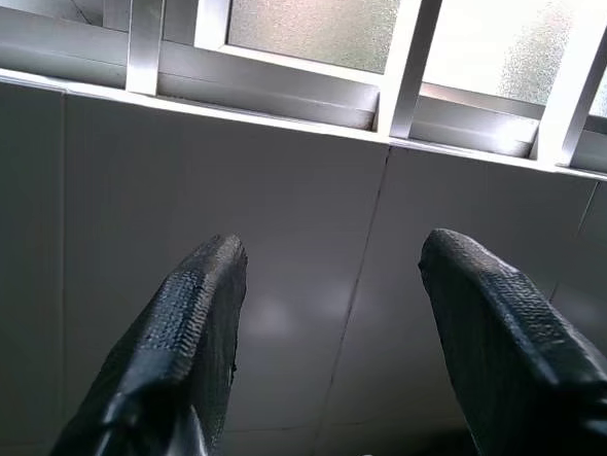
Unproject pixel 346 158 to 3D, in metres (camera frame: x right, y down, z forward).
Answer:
(0.030, -0.049, 0.291)

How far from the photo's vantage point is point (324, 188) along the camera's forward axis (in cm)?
29.5

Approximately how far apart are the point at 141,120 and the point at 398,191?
183mm

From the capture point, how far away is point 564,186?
0.349 m

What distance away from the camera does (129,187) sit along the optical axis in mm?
261

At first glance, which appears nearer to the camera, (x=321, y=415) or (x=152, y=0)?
(x=152, y=0)

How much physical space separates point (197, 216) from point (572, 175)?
30.6cm

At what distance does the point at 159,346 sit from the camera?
6.0 centimetres

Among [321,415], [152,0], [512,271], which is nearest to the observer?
[512,271]

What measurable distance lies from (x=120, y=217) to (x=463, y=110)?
0.316 metres

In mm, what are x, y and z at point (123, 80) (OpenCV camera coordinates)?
(-135, -111, 309)

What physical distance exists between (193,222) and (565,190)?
30.3 cm

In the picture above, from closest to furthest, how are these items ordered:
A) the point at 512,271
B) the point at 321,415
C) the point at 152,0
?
the point at 512,271, the point at 152,0, the point at 321,415

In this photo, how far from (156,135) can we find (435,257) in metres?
0.210

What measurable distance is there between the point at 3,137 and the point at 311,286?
22.0 centimetres

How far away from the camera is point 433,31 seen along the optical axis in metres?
0.326

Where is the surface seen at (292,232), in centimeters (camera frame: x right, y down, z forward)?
(-0.8, 0.3, 30.0)

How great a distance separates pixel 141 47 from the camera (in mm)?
281

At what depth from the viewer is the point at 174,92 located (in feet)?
1.045

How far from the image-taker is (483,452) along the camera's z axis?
2.80 inches

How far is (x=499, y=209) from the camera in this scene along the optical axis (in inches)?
13.30

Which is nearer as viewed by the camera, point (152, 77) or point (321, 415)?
point (152, 77)
